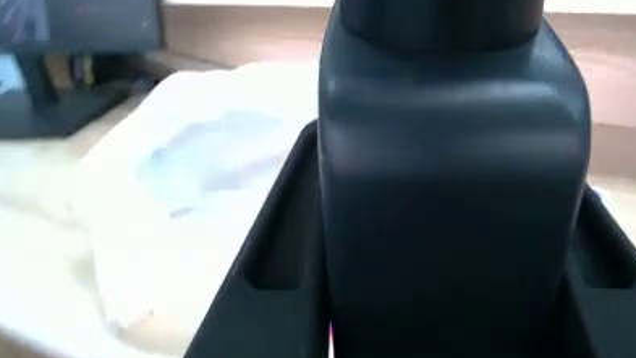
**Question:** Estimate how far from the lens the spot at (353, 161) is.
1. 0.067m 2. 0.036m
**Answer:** 1

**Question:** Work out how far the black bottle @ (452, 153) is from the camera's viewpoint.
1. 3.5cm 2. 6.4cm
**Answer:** 2

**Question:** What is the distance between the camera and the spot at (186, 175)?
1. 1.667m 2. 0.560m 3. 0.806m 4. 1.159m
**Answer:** 2

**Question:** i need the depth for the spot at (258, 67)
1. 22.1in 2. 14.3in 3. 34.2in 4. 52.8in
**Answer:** 1

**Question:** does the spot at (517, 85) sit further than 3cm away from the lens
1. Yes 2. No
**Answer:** 1

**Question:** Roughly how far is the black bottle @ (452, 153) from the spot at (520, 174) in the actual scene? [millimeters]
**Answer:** 9mm

